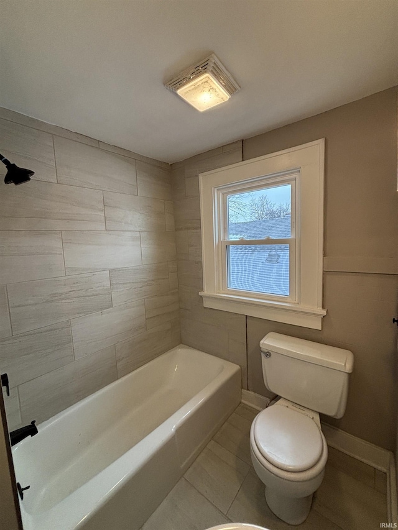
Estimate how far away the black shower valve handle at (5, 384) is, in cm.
58.7
